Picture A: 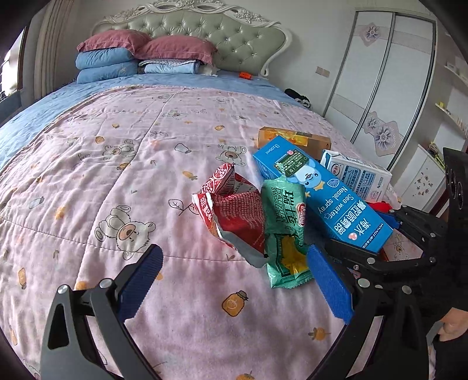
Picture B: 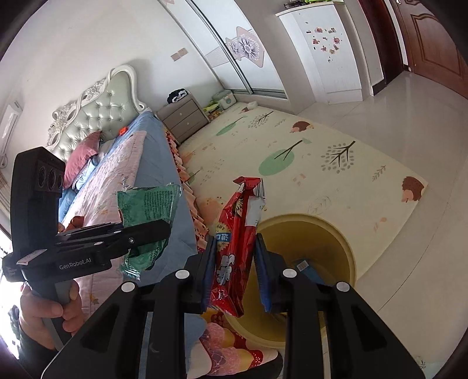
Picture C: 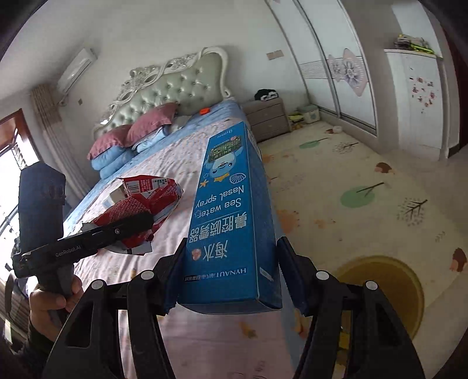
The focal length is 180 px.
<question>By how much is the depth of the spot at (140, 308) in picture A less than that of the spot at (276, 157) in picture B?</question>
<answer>0.846 m.</answer>
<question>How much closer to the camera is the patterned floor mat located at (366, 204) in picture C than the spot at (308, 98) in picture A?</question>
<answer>1.104 m.</answer>
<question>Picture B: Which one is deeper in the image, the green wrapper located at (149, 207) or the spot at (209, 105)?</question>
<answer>The spot at (209, 105).</answer>
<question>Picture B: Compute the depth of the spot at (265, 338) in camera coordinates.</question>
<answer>0.256 m.</answer>
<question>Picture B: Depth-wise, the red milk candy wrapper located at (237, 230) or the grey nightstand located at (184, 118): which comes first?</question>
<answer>The red milk candy wrapper.</answer>
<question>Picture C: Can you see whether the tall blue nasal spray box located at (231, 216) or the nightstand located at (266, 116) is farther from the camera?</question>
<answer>The nightstand.</answer>
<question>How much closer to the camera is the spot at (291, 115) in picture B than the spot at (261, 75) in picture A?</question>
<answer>0.363 m.</answer>
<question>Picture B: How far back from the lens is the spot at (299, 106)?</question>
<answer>1.114 m.</answer>
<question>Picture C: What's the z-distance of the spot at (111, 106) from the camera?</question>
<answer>1.773 m.</answer>
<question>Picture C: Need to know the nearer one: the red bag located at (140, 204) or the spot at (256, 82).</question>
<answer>The red bag located at (140, 204).</answer>
